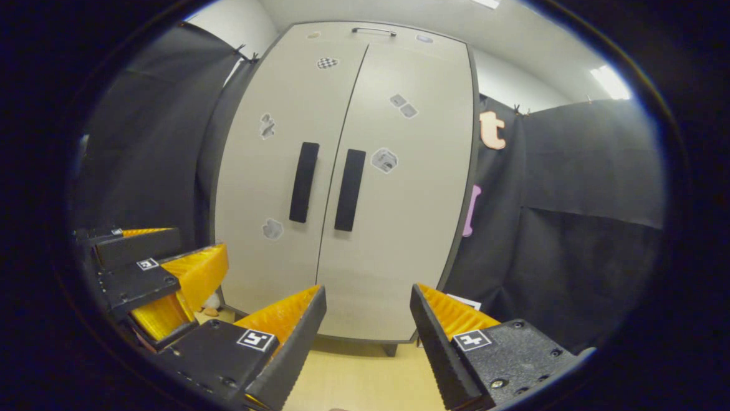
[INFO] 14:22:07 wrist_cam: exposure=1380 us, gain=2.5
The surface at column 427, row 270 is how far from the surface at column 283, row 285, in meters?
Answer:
0.263m
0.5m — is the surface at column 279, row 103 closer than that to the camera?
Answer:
yes
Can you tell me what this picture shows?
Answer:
A fisheye view of a pale two-door cabinet with dark handles and several stickers, with black and orange gripper fingers in front and black curtains around it.
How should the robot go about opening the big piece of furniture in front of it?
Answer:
Grip one of the long dark vertical handles firmly and pull the door slowly outward, leaving room for it to swing.
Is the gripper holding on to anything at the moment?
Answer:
No, it looks empty.
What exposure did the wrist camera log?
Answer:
1380 us
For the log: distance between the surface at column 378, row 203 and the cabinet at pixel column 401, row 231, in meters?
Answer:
0.063m
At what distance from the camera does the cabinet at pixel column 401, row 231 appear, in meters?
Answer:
0.315m
